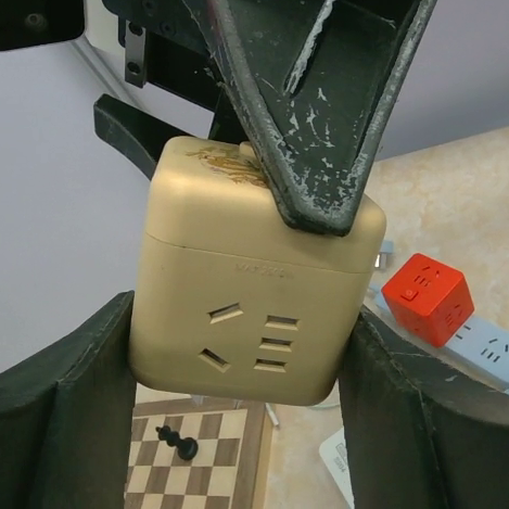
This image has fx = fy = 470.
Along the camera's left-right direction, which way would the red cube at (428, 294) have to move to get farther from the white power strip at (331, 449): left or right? Right
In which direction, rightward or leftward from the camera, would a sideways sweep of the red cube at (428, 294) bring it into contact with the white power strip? Leftward
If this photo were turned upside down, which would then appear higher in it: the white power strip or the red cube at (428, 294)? The white power strip
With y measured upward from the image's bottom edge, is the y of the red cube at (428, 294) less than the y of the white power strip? No
